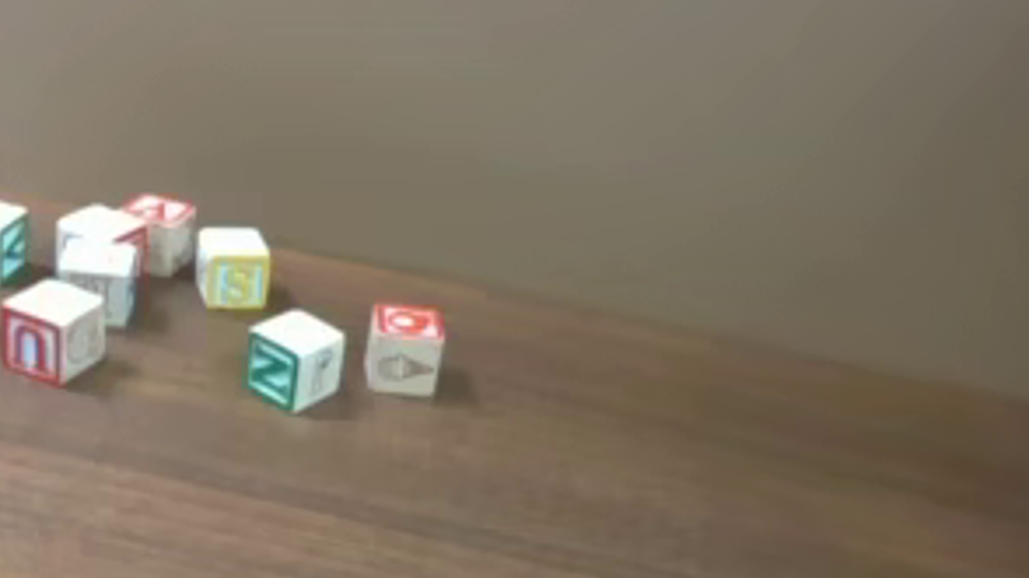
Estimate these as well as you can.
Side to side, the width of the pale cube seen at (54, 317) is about 39 millimetres.
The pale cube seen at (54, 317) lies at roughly 452 millimetres from the camera.
